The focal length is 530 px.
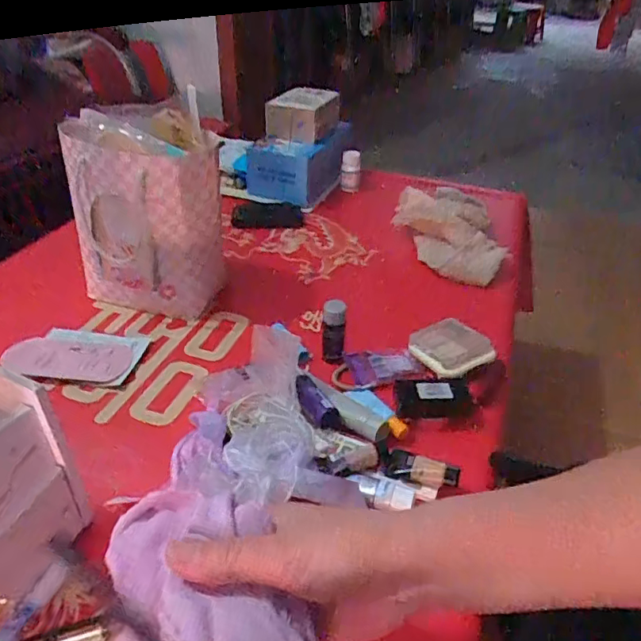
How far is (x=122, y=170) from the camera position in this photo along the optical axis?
0.517 m

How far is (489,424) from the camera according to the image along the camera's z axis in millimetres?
506

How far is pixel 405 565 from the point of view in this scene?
26.4 cm

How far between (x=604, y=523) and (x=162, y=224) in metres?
0.458

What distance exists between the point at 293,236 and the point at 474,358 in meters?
0.373

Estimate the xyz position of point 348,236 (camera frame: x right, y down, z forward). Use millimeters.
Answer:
(42, -126, 804)

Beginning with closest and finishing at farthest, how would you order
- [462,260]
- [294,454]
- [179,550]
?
1. [179,550]
2. [294,454]
3. [462,260]

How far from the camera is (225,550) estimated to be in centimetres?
26.7

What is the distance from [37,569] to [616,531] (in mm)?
362

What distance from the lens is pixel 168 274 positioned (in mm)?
582

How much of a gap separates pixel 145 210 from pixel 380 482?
346mm

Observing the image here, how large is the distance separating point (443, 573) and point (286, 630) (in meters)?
0.083

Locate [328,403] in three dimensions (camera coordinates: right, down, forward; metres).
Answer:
(0.008, 0.075, 0.485)

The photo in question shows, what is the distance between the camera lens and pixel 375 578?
0.854ft

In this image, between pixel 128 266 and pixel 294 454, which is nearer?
pixel 294 454

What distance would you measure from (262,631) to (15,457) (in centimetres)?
18.6

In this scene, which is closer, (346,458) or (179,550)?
(179,550)

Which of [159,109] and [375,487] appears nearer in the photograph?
[375,487]

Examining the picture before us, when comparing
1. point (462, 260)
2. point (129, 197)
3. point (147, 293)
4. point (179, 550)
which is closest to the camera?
point (179, 550)

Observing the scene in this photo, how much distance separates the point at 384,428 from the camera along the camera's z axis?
48.0 cm

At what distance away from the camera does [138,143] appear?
503 mm

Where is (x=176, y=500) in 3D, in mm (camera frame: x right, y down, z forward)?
(-86, 107, 316)

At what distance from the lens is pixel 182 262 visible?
0.575 meters
